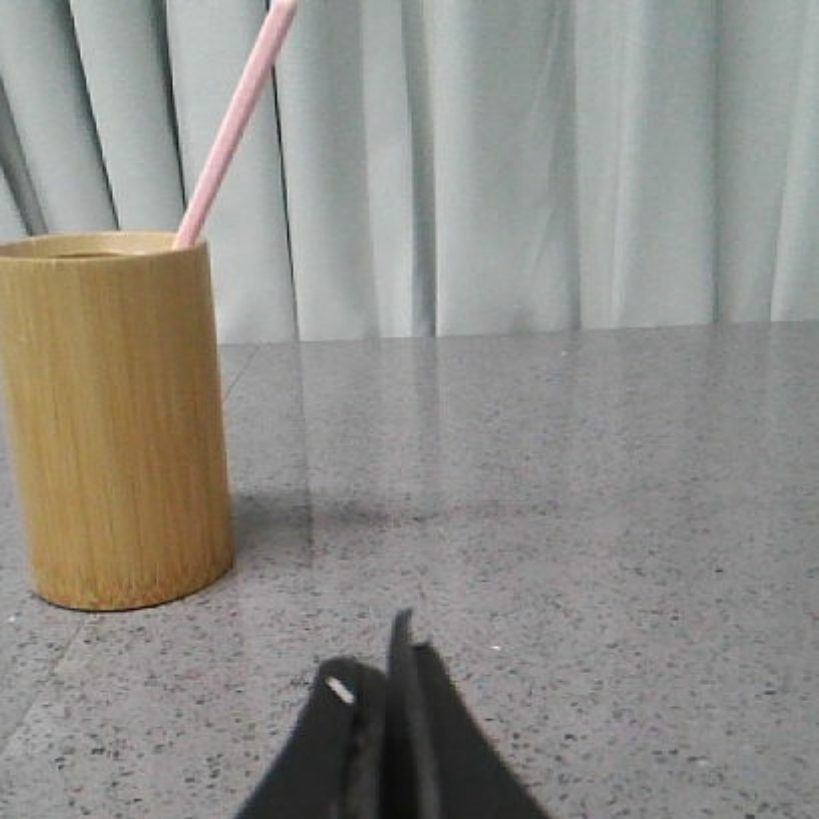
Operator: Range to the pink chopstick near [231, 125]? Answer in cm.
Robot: I'd say 34.4 centimetres.
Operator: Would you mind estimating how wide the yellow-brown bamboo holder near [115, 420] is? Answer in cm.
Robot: 7.8 centimetres
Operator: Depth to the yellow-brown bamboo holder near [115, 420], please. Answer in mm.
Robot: Depth: 346 millimetres.
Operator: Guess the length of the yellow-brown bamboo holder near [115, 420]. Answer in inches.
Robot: 5.9 inches or so.
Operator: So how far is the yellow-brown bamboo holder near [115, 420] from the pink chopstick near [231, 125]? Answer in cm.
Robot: Roughly 11.0 centimetres in a straight line.
